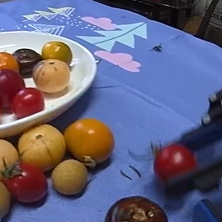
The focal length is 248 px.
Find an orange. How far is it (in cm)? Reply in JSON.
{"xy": [88, 140], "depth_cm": 19.4}
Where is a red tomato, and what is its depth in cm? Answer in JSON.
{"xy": [26, 182], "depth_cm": 16.3}
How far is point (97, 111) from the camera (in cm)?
26.7
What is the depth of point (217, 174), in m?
0.140
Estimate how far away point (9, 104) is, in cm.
23.5
